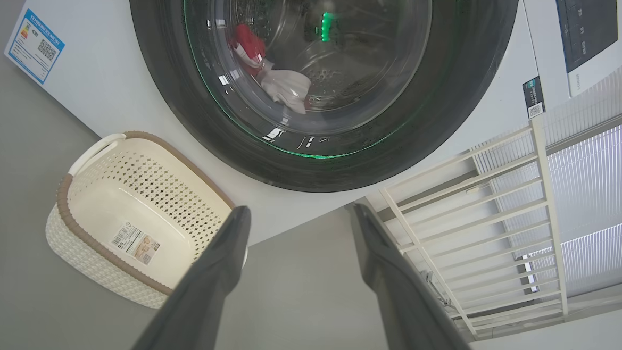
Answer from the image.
How far off is the point at (465, 252) from whoever took this picture in centimeters? No need to be exact.
=> 185 cm
What depth does the camera see the point at (61, 112) at in centimeters? No need to be exact.
=> 46 cm
how much further is the point at (113, 197) than the point at (542, 79) from the cam
In centimeters, please. No need to be exact.
=> 9 cm
From where this photo was taken, how far away is the point at (485, 184) in centimeters? No need to be exact.
=> 154 cm
Estimate depth: the point at (13, 111). In centimeters, please. No need to be exact.
=> 39 cm
I want to know how far the point at (198, 126) is from the camera. In centimeters, please. No need to be exact.
=> 41 cm
